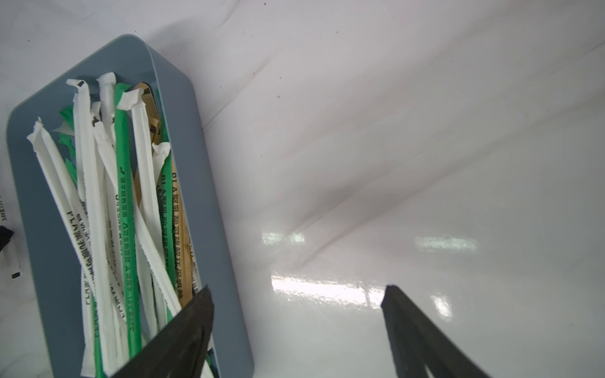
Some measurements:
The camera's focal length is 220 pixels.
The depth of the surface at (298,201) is 0.16 meters.
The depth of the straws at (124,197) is 0.15 meters.
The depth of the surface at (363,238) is 0.14 meters.
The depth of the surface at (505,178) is 0.12 meters.
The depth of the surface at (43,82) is 0.23 meters.
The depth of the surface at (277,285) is 0.16 meters.
